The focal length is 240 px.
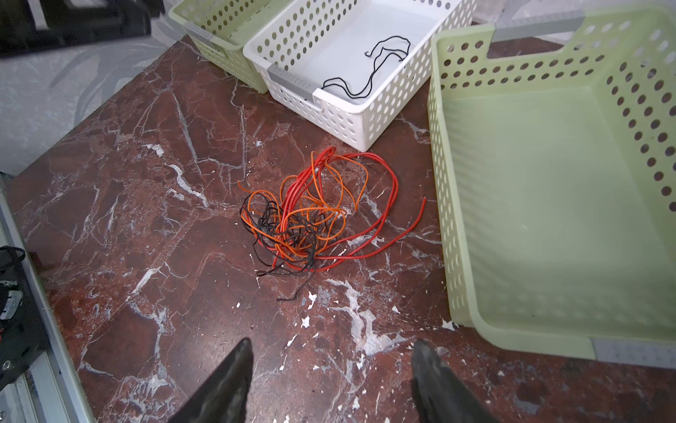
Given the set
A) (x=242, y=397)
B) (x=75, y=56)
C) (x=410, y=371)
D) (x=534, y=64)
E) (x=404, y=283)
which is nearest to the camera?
(x=242, y=397)

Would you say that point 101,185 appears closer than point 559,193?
No

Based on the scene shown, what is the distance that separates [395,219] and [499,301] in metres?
0.12

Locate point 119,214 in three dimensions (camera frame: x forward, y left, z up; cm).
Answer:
(36.4, 32.1, -0.2)

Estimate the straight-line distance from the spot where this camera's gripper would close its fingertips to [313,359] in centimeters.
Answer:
17.1

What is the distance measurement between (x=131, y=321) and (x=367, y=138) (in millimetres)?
360

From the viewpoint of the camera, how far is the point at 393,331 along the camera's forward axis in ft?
0.78

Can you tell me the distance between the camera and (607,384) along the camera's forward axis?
195 millimetres

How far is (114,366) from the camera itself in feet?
0.91

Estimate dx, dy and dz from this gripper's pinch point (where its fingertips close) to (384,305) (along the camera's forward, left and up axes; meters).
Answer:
(0.153, -0.058, -0.039)

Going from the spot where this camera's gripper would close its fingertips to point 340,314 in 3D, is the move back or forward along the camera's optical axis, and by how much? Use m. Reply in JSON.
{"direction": "forward", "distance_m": 0.158}

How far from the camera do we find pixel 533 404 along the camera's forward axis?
0.650 ft

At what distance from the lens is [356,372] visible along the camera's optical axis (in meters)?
0.23

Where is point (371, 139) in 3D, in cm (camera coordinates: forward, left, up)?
(31.0, -5.5, 9.0)

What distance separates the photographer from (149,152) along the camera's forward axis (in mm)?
405

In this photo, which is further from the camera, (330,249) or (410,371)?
(330,249)

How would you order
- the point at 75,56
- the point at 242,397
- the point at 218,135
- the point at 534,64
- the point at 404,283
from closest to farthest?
the point at 242,397, the point at 404,283, the point at 534,64, the point at 218,135, the point at 75,56

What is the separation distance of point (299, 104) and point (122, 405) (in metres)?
0.39

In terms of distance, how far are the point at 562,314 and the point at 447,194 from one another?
14.2cm

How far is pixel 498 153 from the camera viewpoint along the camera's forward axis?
0.930 feet

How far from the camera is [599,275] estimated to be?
220 millimetres

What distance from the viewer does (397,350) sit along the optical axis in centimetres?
23.0

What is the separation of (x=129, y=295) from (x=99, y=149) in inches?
11.44

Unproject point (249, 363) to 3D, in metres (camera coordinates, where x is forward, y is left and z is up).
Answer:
(0.089, 0.030, -0.053)

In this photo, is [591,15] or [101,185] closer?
[591,15]

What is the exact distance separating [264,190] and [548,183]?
337 mm

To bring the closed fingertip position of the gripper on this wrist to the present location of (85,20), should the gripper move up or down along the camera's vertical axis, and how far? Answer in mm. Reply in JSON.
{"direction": "up", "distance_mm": 157}
